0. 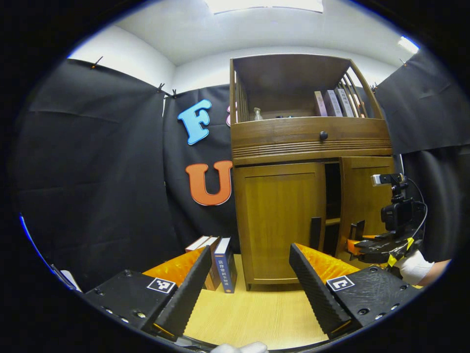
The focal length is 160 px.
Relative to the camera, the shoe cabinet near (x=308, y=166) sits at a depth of 399 millimetres.
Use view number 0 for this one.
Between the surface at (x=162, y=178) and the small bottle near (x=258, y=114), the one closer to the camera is the small bottle near (x=258, y=114).
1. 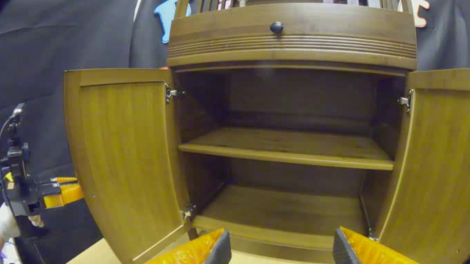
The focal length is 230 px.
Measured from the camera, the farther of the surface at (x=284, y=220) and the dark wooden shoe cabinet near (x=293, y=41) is the surface at (x=284, y=220).
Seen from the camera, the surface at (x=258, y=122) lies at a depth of 787 millimetres.
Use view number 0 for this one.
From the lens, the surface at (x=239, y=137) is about 453 millimetres away.
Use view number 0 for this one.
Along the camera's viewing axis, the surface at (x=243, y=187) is 450 millimetres out.
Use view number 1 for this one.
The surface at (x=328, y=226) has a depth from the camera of 550 millimetres.
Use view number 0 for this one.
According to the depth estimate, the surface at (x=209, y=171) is 952 millimetres from the camera.
